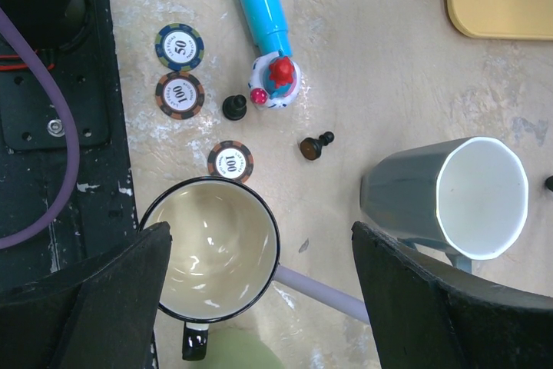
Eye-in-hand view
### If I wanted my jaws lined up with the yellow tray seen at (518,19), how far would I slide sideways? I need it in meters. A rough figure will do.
right 0.29 meters

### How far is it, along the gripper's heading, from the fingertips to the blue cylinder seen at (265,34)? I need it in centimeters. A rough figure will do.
20 centimeters

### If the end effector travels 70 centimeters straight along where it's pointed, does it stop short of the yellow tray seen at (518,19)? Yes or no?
no

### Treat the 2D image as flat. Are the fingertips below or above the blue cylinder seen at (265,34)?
below

